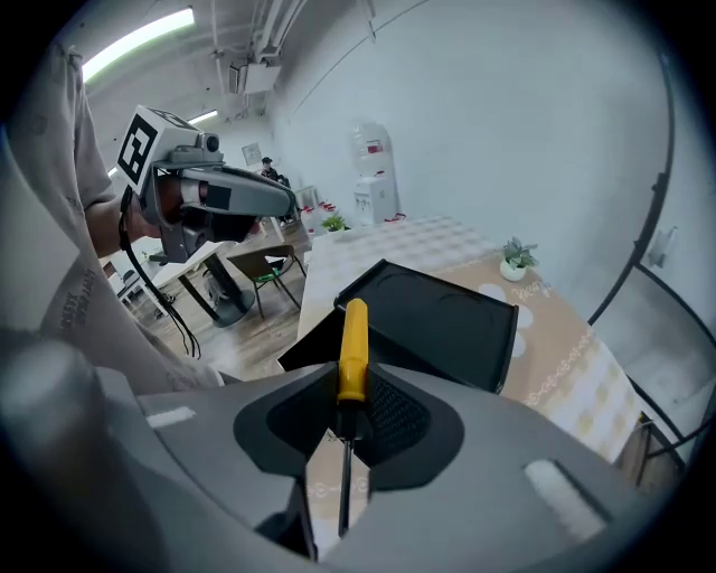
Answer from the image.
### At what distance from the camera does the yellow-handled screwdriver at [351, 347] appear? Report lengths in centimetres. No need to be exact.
11 cm

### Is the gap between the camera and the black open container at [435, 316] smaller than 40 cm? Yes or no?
yes

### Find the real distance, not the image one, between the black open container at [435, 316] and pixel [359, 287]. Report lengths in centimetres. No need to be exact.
13 cm

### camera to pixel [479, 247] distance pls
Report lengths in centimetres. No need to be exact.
44 cm

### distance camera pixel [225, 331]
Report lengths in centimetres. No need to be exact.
140 cm

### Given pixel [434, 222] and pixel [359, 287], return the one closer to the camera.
pixel [359, 287]

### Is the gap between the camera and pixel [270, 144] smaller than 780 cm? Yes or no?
yes

